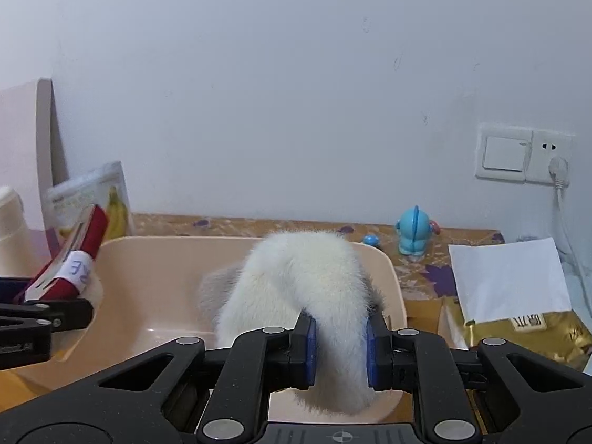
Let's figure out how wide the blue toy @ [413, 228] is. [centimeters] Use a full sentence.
From the image, the width of the blue toy @ [413, 228] is estimated at 5.2 centimeters.
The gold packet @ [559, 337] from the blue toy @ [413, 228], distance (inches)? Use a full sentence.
The gold packet @ [559, 337] and the blue toy @ [413, 228] are 10.5 inches apart.
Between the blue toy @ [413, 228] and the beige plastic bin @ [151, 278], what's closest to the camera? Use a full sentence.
Looking at the blue toy @ [413, 228] and the beige plastic bin @ [151, 278], the camera sits closer to the beige plastic bin.
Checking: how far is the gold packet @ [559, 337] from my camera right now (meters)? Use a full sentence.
From where the picture was taken, the gold packet @ [559, 337] is about 0.306 meters away.
